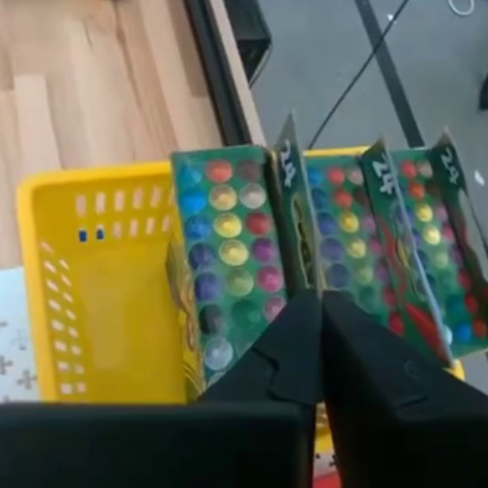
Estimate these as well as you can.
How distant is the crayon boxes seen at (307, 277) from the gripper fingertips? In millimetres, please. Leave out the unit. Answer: 20
